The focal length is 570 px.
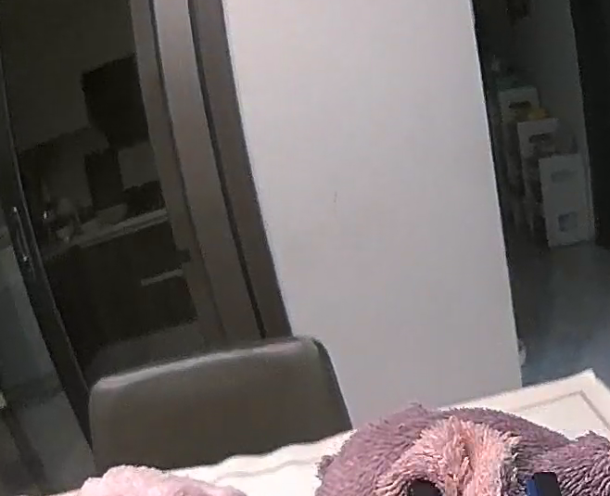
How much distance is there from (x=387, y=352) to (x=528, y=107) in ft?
9.381

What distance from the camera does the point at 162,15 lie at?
151.3cm

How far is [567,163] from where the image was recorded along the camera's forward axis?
3237mm

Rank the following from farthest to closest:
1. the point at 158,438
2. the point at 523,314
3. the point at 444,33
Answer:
the point at 523,314
the point at 444,33
the point at 158,438

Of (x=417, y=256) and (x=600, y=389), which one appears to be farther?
(x=417, y=256)

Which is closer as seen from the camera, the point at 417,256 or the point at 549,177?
the point at 417,256

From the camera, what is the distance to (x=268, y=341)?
0.705 m

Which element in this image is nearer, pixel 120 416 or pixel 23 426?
pixel 120 416

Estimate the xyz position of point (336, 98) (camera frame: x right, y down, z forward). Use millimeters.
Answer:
(60, -355, 1343)

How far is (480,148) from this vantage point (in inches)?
52.95

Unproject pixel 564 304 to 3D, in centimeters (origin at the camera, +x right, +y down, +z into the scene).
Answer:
(124.0, 25.9, 254.3)

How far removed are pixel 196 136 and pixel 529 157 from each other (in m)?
2.574

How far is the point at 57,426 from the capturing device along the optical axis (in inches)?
69.51

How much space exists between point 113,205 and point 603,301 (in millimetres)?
3022

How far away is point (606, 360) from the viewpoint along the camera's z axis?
1940 mm

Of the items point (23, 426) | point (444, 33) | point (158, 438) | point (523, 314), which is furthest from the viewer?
point (523, 314)

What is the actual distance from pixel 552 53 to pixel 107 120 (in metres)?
2.847

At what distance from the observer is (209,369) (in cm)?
70.4

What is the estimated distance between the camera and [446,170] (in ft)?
4.472

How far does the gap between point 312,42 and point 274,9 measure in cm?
12.7

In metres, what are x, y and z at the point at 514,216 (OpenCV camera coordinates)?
(1.406, -0.234, 3.714)

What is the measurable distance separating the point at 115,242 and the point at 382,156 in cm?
248.0

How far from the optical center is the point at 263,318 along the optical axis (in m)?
1.506
